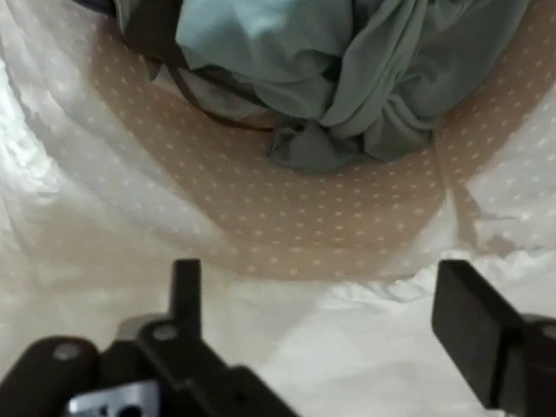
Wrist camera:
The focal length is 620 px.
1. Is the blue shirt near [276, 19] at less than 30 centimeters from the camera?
no
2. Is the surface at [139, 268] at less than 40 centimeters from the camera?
yes
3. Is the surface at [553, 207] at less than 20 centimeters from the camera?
no
